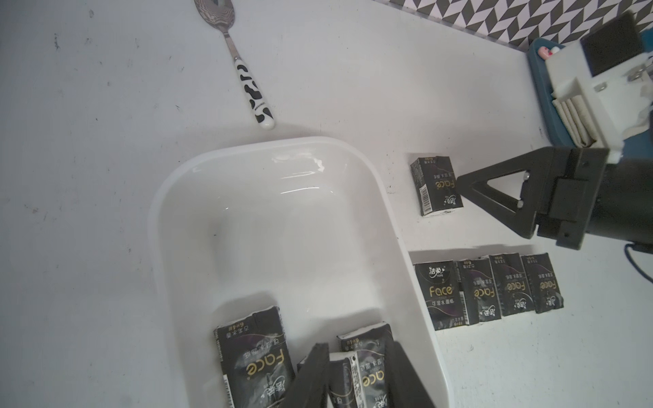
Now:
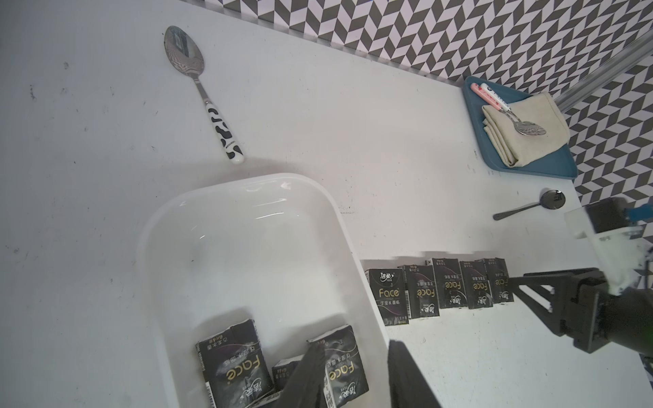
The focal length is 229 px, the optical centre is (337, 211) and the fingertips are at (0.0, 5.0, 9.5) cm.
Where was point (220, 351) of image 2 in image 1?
[241, 341]
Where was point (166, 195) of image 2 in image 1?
[187, 157]
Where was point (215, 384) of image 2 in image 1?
[233, 378]
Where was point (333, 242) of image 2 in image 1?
[373, 224]
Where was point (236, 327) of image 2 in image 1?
[259, 314]
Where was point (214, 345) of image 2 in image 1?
[233, 333]
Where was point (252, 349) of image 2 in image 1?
[275, 341]
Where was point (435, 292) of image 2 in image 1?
[495, 291]
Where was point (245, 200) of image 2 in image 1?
[274, 169]
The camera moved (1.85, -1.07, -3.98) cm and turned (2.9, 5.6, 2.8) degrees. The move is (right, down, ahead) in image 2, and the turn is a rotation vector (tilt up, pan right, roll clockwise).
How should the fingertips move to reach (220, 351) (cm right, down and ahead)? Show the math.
Match in image 1: (241, 341)
Lens distortion: small
Without the rotation = (241, 341) rotated by (-2.9, -5.6, -2.8) degrees = (217, 369)
Shift in y = 369 − 351 = 18 px
Pixels from centre = 369 − 211 = 158 px
Depth = (focal length × move down − pixels from centre × move ahead) / shift = (229 × (-1.07) − 158 × (-3.98)) / 18 = (-245.03 − (-628.84)) / 18 = 383.81 / 18 = 21.3 cm
Right of the camera ≈ -10.9 cm
Down from the camera ≈ 12.3 cm
From the fingertips = (right, down, depth) − fingertips = (-10.9, 12.3, 21.3) − (0.0, 5.0, 9.5) = (-10.9, 7.3, 11.8) cm
If I closed now, would that point be between the fingertips? no
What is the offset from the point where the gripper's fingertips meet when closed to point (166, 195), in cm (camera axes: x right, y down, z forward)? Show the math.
Match in image 1: (187, 157)
Lens distortion: small, but non-square pixels can throw off triangulation
Depth by eye ≈ 24.6 cm
Right of the camera ≈ -18.5 cm
Down from the camera ≈ -1.6 cm
From the fingertips = (right, down, depth) − fingertips = (-18.5, -1.6, 24.6) − (0.0, 5.0, 9.5) = (-18.5, -6.6, 15.1) cm
If I closed now, would that point be between the fingertips? no
